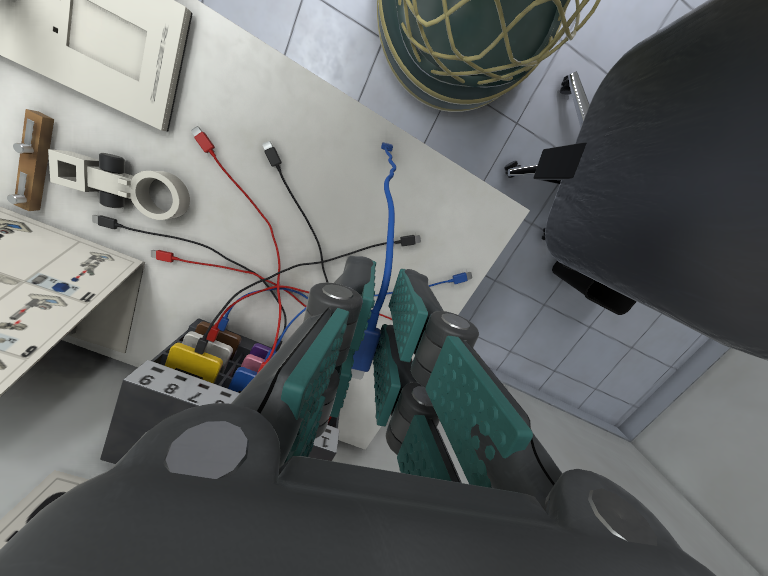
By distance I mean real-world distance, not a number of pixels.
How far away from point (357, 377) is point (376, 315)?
38 mm

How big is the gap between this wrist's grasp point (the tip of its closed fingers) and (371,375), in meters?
0.481

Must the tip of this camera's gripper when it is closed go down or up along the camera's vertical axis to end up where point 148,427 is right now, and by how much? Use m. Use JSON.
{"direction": "down", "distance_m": 0.167}

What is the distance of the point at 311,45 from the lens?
998 millimetres

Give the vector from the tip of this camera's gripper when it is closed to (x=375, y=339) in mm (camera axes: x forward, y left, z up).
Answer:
(14, 0, -7)

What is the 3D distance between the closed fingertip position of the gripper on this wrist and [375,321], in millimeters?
12

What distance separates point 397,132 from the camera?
0.433 meters

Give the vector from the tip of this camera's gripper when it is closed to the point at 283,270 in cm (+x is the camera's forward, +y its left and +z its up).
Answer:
(33.5, 15.5, 4.5)

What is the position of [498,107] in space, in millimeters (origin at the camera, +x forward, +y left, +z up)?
(1089, -425, 671)

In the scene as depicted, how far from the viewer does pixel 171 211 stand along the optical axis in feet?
1.414

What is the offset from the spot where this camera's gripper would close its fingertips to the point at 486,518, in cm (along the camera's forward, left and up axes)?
(-9.2, -1.7, -1.1)

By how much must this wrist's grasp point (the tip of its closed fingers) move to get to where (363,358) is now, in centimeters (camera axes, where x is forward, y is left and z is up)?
(1.8, 0.6, -1.7)

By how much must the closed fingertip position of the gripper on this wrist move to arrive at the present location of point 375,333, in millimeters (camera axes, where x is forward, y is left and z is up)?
(14, 0, -4)

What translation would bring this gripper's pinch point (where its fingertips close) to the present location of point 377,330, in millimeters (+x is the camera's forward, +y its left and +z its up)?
(16, -1, -3)

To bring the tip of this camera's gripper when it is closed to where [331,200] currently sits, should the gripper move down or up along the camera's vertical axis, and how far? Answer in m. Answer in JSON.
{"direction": "up", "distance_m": 0.156}

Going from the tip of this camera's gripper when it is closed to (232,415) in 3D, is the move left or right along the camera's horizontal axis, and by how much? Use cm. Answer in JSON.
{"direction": "left", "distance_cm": 1.6}

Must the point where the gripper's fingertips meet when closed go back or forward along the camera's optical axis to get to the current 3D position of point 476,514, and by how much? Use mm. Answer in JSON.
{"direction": "back", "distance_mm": 91}

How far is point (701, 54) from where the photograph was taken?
1.367 ft
